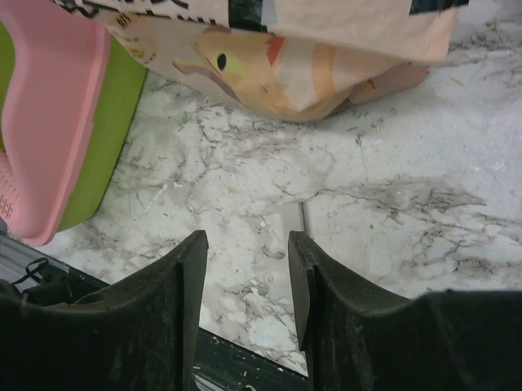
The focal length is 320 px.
Prompt: whats the distance gripper tips -> the bag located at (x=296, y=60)
Response: About 0.123 m.

